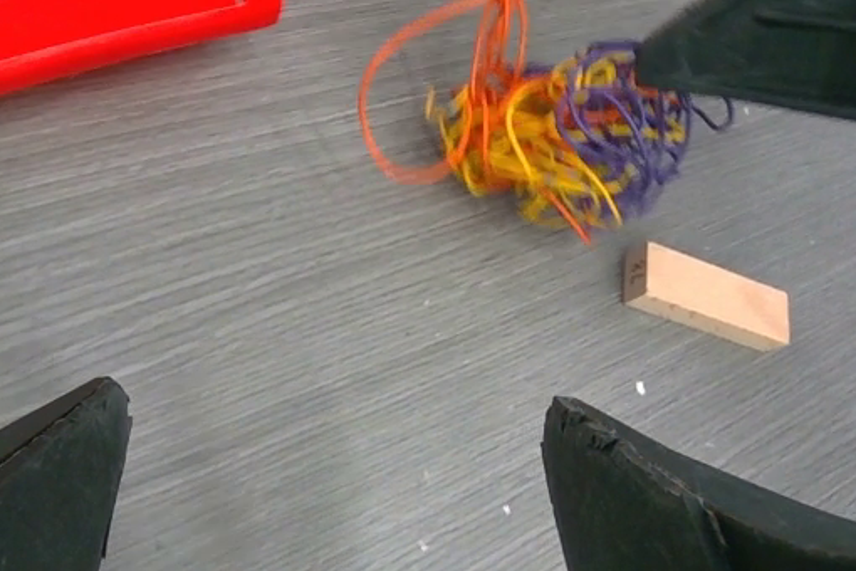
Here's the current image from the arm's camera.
Operator: Measure the width of the block at <682, 289> from the image.
Robot: 0.028 meters
Operator: Find the distance between the block at <682, 289> and the camera.
Robot: 0.293 meters
Operator: how far away is the red plastic bin at <15, 0> from the camera in this shot
Robot: 0.200 meters
